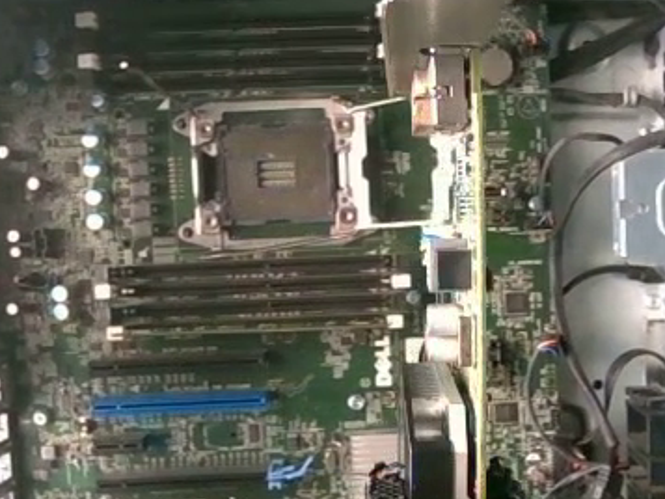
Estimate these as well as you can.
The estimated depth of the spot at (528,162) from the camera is 377 mm.
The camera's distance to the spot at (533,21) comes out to 376 mm.
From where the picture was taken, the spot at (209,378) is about 388 mm away.
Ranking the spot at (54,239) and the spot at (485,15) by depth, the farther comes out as the spot at (54,239).
